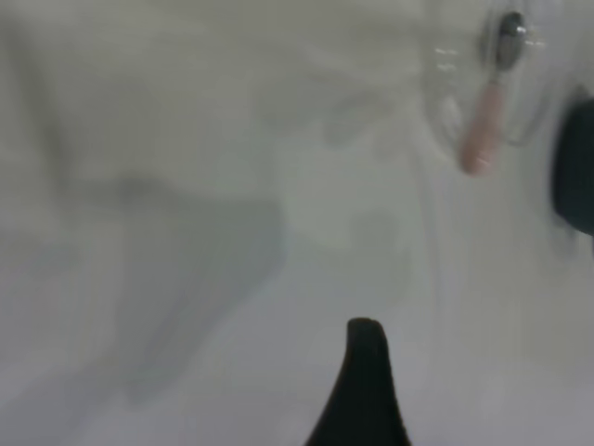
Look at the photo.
Input: Need the closer of the surface at (571, 370) and the surface at (237, 185) to the camera.
Output: the surface at (237, 185)
Input: How far does the camera sit from the surface at (410, 124)?
Output: 232 millimeters
Input: Measure the straight-line distance from the surface at (400, 266) to the surface at (237, 185).
Output: 104 millimeters
Input: Of the surface at (450, 142) and the surface at (137, 163), is the latter farther from the camera?
Output: no
